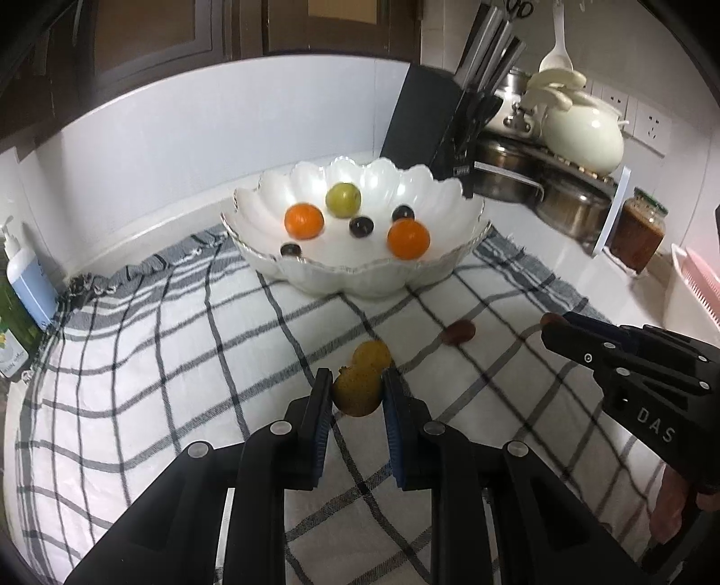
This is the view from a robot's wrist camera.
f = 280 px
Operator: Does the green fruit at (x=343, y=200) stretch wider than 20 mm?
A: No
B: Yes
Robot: B
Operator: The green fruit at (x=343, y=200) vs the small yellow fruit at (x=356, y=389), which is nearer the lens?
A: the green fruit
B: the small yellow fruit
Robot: B
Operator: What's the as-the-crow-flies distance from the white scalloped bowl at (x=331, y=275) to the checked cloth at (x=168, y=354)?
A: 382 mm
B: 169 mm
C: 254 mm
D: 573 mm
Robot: B
